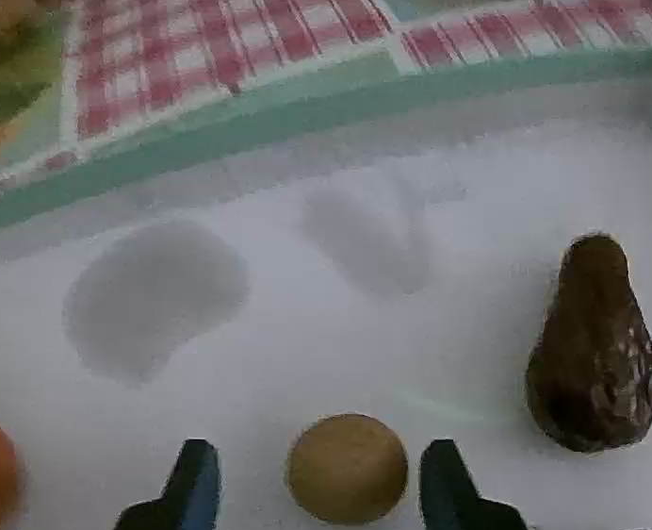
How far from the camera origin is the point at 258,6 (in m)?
0.22

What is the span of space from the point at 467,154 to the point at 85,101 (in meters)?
0.15

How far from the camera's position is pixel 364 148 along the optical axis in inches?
6.95

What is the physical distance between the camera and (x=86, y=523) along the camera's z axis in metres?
0.14

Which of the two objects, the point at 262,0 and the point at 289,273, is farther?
the point at 262,0

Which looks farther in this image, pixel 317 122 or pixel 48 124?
pixel 48 124

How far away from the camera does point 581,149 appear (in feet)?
0.57

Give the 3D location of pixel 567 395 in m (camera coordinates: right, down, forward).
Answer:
(0.053, 0.028, 0.116)

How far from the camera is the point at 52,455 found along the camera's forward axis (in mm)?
147

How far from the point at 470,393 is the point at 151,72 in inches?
6.56

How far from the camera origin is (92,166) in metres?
0.16

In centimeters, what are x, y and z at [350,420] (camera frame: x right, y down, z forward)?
(0.5, 3.4, 12.5)

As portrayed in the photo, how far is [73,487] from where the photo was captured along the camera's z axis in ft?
0.47

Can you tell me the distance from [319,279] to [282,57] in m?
0.09

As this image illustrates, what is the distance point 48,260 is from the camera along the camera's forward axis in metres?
0.18

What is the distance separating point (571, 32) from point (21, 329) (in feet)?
0.73

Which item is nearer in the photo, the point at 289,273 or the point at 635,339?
the point at 635,339

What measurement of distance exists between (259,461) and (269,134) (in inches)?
3.63

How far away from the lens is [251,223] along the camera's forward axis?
0.17 meters

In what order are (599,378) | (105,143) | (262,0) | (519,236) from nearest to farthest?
1. (599,378)
2. (519,236)
3. (105,143)
4. (262,0)

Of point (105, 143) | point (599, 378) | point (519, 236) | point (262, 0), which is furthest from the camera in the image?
point (262, 0)

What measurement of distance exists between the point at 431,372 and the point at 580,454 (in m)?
0.04

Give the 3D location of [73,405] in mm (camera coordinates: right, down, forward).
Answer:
(-74, 40, 154)
